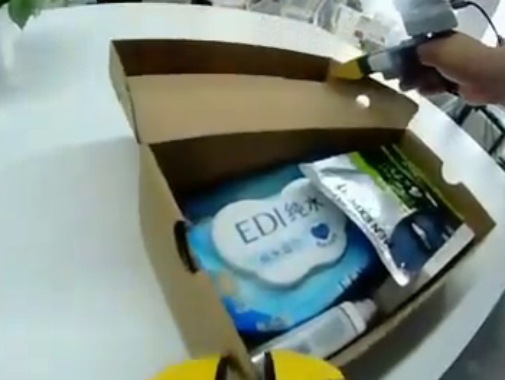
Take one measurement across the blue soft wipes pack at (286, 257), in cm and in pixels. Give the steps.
Physical size ≈ 11.6 cm
Edges: (241, 182), (320, 313)
Size in the image = √((320 − 241)² + (313 − 182)²) = 153 px
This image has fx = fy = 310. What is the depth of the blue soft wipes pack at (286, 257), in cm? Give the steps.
Distance = focal length × physical size / size in the image = 310 × 11.6 / 153 = 23.5 cm
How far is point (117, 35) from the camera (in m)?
0.537
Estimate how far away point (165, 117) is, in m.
0.203
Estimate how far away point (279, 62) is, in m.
0.341
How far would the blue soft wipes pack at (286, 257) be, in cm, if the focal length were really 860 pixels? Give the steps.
Distance = focal length × physical size / size in the image = 860 × 11.6 / 153 = 65.2 cm
